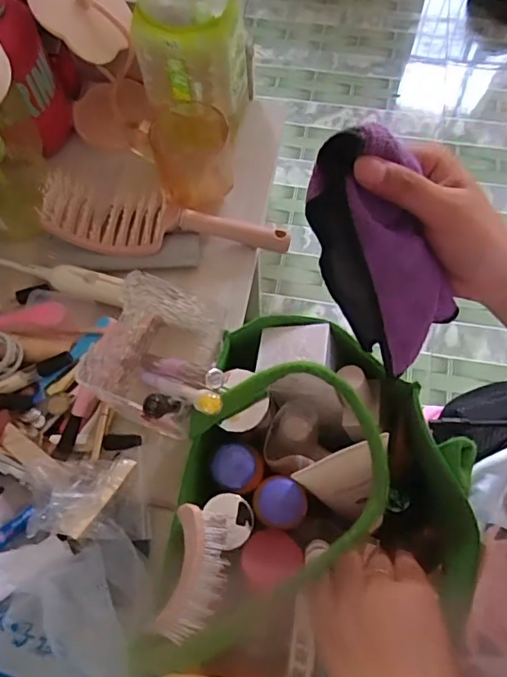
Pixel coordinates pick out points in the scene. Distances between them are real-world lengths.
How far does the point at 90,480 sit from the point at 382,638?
23.9cm

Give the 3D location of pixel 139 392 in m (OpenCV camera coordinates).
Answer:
(-0.102, 0.048, 0.473)

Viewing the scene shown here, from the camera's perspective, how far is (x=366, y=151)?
0.885 feet

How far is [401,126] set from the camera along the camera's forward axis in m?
1.425

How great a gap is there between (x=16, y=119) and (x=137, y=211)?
135mm

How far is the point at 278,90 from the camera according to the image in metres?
1.458

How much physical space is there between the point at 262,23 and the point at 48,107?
50.95 inches

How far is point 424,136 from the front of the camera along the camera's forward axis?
1420mm

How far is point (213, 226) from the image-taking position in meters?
0.522

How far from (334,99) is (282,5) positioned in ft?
1.474

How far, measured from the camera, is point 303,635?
1.176 feet

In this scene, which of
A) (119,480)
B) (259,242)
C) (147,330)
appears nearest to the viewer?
(119,480)

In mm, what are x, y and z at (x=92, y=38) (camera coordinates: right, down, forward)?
(-152, -283, 497)

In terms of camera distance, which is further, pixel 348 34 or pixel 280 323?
pixel 348 34

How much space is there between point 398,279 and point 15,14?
43.2 centimetres

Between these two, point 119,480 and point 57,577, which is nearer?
point 57,577

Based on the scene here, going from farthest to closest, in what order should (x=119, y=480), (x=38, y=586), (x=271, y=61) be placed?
(x=271, y=61)
(x=119, y=480)
(x=38, y=586)

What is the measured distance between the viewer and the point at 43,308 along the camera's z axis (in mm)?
484

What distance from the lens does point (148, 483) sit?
1.415 feet

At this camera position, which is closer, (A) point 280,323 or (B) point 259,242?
(A) point 280,323

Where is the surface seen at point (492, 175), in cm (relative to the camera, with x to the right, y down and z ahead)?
(60.7, -41.3, 133.6)

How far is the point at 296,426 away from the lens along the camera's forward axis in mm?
430

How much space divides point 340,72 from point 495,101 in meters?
0.431
